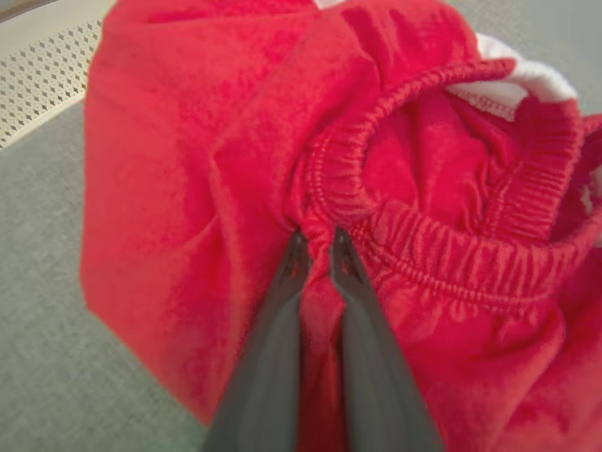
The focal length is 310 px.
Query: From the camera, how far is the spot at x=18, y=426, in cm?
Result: 9.6
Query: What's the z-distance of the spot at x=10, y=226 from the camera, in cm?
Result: 11.5
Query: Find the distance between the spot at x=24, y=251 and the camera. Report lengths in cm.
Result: 11.3
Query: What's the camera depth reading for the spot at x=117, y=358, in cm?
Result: 10.2
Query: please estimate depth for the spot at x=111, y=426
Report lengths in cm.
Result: 9.6
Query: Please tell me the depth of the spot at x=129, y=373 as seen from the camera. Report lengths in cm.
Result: 10.1
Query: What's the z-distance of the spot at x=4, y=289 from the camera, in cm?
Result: 11.0
